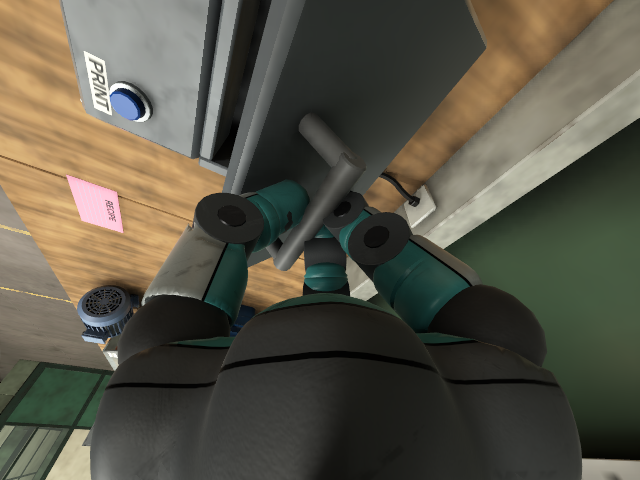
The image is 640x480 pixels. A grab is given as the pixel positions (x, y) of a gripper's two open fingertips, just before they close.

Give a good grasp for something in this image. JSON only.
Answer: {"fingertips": [[100, 65], [159, 131]]}

